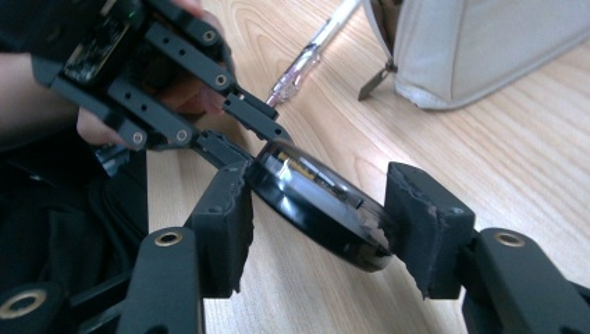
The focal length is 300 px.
Query: How far into the scene is the point at [585, 169], counting from the camera?
Result: 0.118 metres.
Query: how far is the point at [319, 216] from the point at [343, 210] in real life
Result: 0.007 metres.
Query: Estimate depth: the point at [343, 210].
Result: 0.082 metres.
Query: Compute the norm of the vector from the point at [469, 295] to the point at [462, 166].
Result: 0.086 metres.
Query: Which sits in front relative to the camera, the point at [462, 166] or the point at [477, 241]?
Result: The point at [477, 241].
Query: how far is it the point at [585, 169] to the point at [430, 137]
Result: 0.059 metres.
Query: Depth-wise, which is further back, the point at [469, 295] or the point at [430, 137]?
Result: The point at [430, 137].
